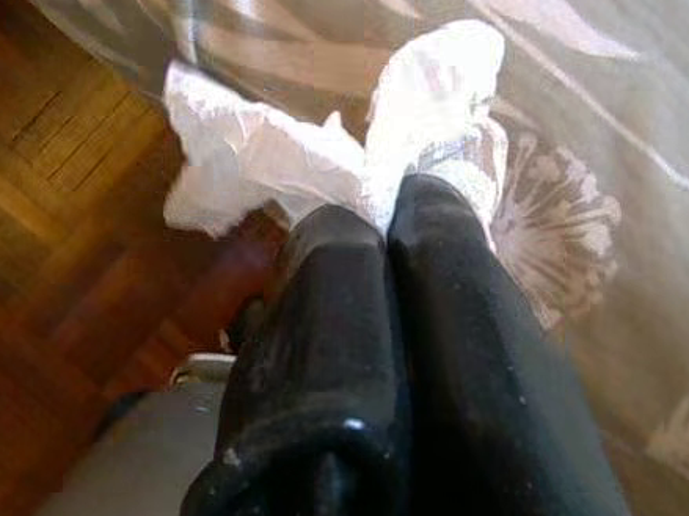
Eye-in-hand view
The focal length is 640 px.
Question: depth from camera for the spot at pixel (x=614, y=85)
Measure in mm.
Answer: 230 mm.

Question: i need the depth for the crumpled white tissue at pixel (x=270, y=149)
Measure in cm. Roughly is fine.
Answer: 10 cm.

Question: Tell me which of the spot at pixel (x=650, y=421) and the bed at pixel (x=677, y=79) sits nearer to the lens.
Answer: The bed at pixel (x=677, y=79).

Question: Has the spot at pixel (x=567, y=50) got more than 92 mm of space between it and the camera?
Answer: Yes.

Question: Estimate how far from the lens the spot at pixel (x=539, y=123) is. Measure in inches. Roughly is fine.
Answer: 9 in.

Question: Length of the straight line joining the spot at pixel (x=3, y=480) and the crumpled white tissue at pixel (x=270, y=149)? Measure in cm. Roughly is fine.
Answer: 71 cm.

